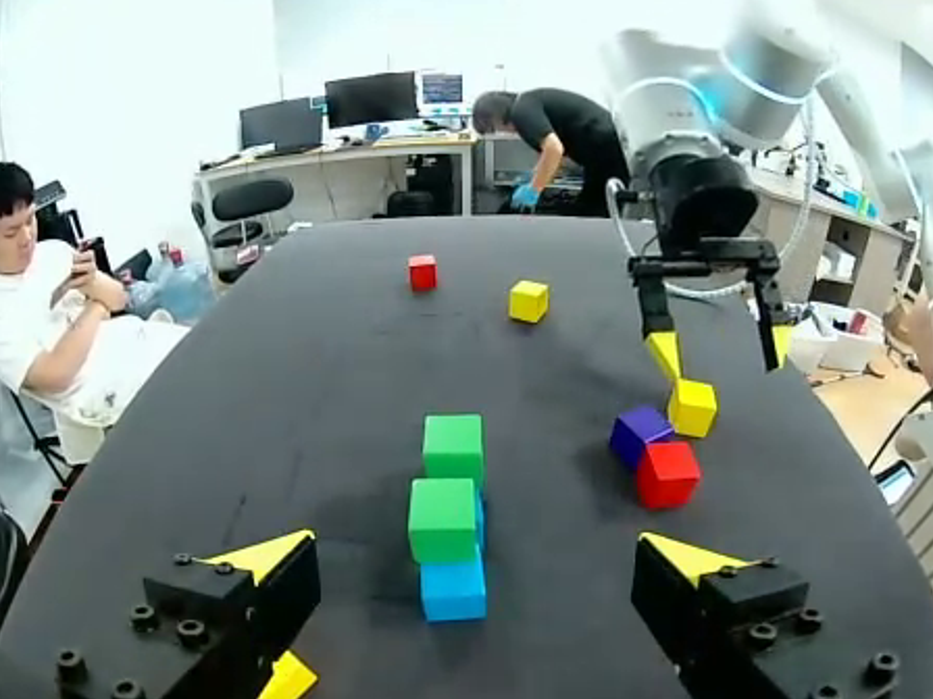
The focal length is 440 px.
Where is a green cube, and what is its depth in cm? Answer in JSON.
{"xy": [442, 510], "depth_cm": 19.0}
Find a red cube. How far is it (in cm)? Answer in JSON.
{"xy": [669, 469], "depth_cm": 24.3}
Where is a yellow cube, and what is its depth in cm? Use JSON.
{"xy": [530, 296], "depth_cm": 42.4}
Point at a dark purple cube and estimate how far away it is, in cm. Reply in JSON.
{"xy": [642, 427], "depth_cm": 27.2}
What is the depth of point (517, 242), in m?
0.64
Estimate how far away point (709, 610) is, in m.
0.06
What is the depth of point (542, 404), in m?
0.34
